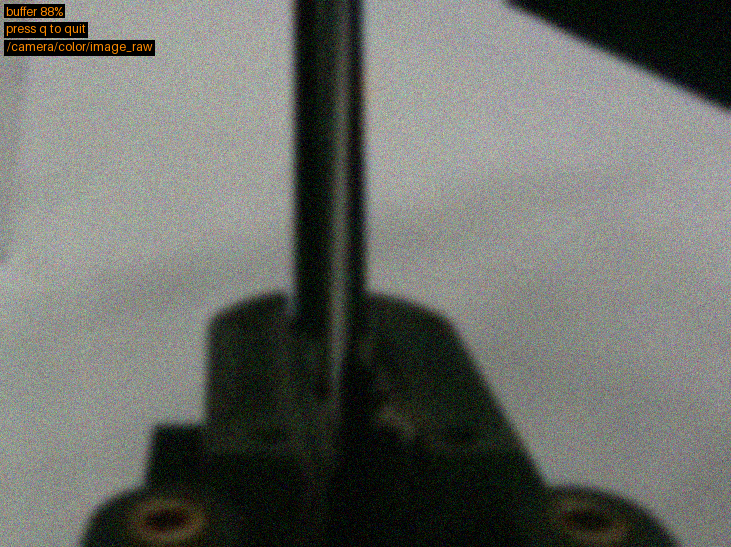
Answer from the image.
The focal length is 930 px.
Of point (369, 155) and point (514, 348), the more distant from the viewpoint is point (369, 155).
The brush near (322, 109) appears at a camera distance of 0.089 meters.
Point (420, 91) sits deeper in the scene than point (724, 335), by 0.116 meters.
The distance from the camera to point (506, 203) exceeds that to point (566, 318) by 0.061 meters.
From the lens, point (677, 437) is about 0.268 meters away.
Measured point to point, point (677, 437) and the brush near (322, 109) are 0.209 meters apart.
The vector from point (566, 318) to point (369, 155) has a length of 0.106 meters.
